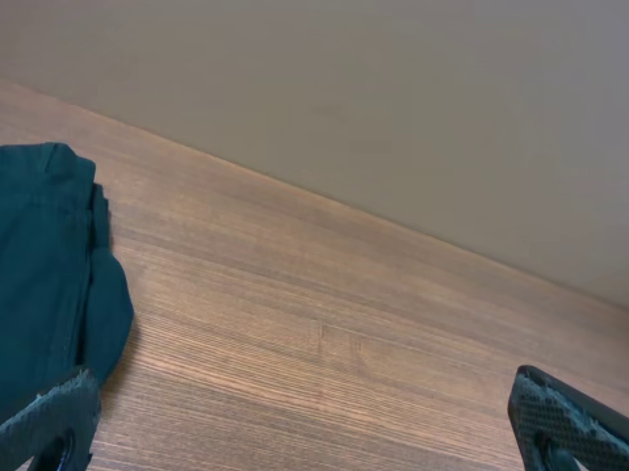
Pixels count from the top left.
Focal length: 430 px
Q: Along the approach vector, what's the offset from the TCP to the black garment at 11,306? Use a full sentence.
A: Along the gripper's pointing direction, the black garment at 11,306 lies ahead of the fingertips by 12.3 centimetres.
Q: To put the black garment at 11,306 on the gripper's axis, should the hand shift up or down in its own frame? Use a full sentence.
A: To aim directly at the black garment at 11,306, the end effector must shift, in its own frame, down.
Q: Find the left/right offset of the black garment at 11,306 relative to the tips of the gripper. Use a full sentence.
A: The off-center distance of the black garment at 11,306 from the gripper centerline is 16.5 centimetres to the left.
